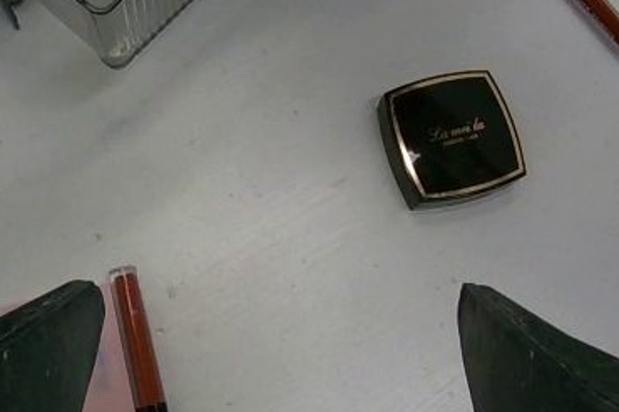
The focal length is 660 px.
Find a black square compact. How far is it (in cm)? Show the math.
Position in the image: (450, 133)
Opposite edges: (387, 158), (513, 119)
Span in the image = sqrt((513 - 387)^2 + (158 - 119)^2) = 132 px
True span ≈ 7.1 cm
Depth = focal length * true span / span in the image = 660 * 7.1 / 132 = 35.5 cm
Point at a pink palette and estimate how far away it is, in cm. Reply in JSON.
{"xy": [106, 404], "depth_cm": 30.0}
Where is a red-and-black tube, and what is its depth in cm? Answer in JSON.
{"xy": [143, 377], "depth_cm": 30.2}
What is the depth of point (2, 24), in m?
0.34
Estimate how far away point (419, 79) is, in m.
0.35
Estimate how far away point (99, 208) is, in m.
0.33
